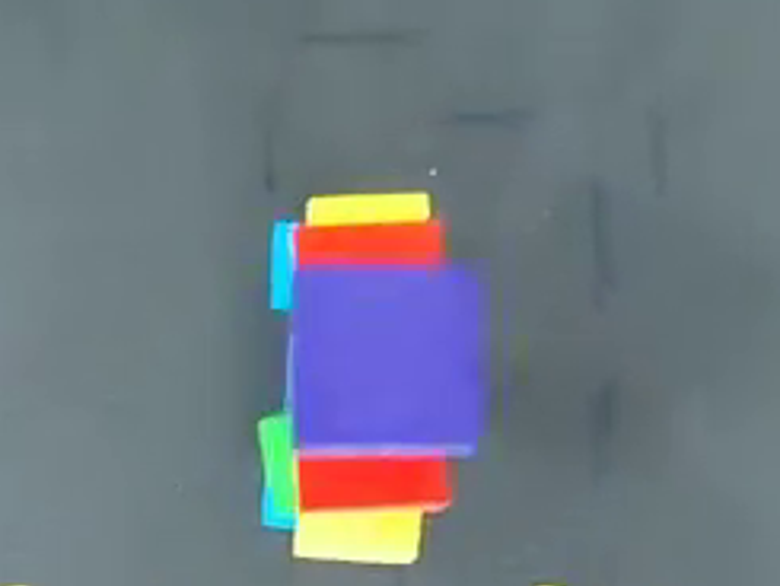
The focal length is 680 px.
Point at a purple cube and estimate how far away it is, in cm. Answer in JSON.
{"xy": [390, 339], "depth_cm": 13.3}
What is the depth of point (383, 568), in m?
0.247
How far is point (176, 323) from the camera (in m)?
0.255
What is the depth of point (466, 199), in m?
0.247
